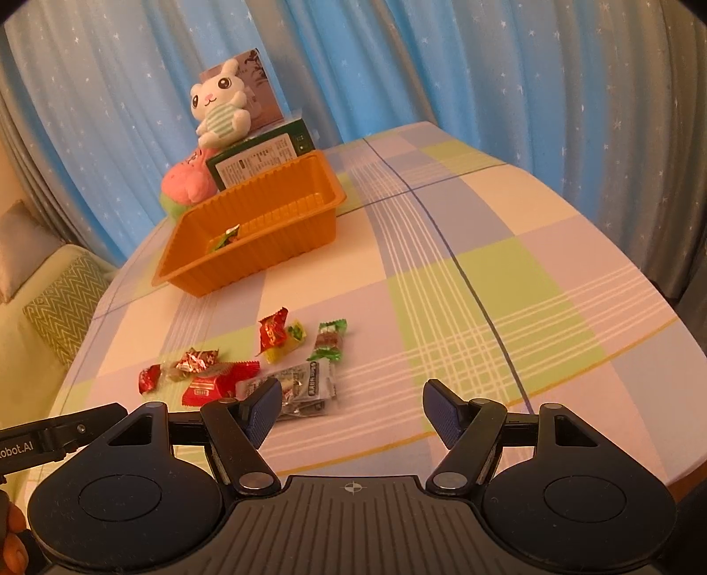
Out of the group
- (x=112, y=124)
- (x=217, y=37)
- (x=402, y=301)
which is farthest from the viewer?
(x=112, y=124)

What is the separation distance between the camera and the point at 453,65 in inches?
26.19

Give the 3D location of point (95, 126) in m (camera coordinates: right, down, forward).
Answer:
(-0.990, -0.691, 0.836)

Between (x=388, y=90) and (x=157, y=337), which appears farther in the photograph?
(x=388, y=90)

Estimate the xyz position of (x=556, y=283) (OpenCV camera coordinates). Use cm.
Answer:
(18.3, -2.0, 25.5)

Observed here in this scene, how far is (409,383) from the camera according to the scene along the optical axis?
0.239m

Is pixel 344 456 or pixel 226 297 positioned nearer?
pixel 344 456

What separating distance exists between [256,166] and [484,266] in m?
0.463

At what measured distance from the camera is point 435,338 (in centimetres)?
26.2

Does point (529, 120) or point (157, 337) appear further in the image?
point (529, 120)

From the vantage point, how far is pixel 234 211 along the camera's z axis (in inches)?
20.64

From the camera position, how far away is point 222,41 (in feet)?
2.131

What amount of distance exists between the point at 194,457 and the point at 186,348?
6.63 inches

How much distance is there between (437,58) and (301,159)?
20.26 inches

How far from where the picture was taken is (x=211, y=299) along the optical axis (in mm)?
416

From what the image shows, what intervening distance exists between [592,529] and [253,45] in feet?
3.418

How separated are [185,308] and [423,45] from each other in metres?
0.799

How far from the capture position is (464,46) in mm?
622

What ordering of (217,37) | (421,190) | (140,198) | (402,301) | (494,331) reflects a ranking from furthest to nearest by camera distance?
(140,198) > (217,37) > (421,190) > (402,301) > (494,331)

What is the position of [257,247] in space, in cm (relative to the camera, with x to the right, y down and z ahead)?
(-11.4, -7.1, 38.3)

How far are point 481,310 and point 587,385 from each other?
112 mm

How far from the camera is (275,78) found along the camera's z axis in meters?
0.684

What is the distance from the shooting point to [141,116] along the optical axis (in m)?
0.792
